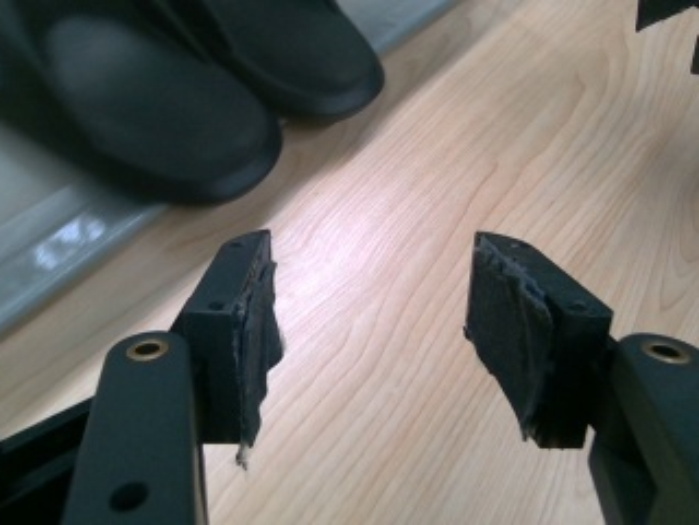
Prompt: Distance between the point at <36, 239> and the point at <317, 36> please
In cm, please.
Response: roughly 19.3cm

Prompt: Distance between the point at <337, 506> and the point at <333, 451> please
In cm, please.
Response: roughly 2.2cm

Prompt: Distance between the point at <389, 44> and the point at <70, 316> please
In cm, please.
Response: roughly 28.1cm

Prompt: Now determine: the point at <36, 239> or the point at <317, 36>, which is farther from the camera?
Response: the point at <317, 36>

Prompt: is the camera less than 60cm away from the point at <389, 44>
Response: yes

